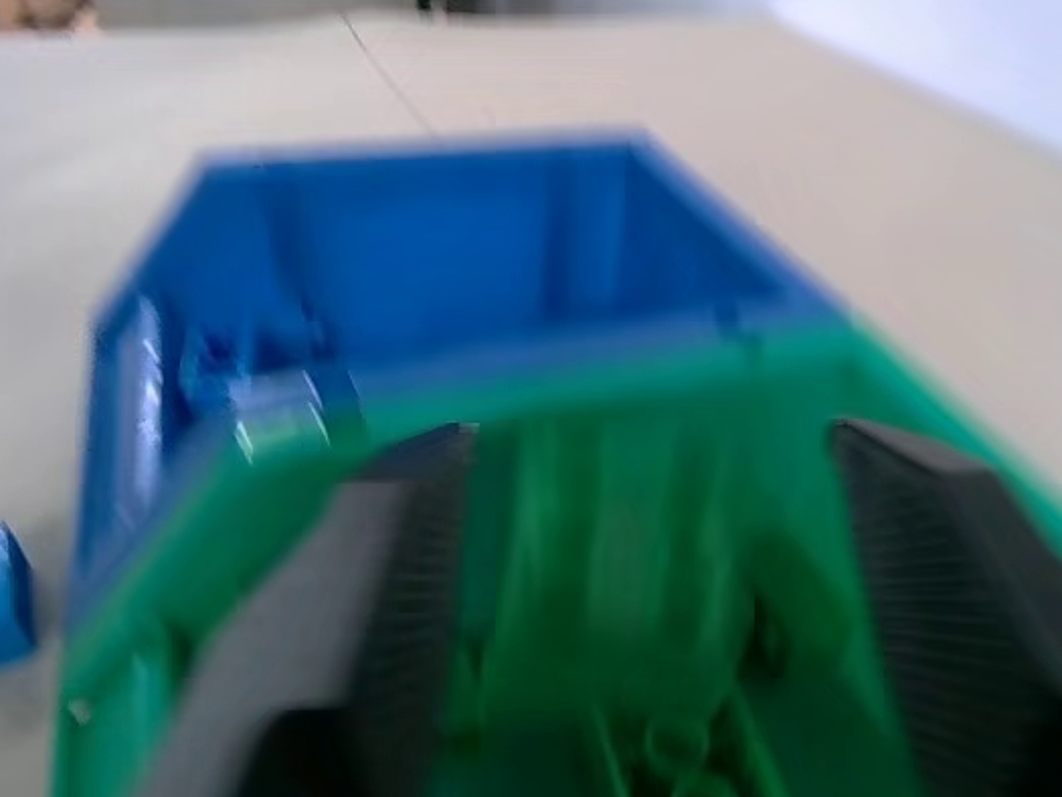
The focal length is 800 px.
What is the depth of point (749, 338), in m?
0.18
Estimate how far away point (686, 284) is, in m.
0.26
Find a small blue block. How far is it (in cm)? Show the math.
Position in the image: (11, 607)
Opposite edges: (7, 526), (7, 664)
Apparent size = 664 - 526 = 138 px
Physical size ~ 3.4 cm
Depth = focal length * physical size / apparent size = 800 * 3.4 / 138 = 19.7 cm
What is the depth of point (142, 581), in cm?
13.9
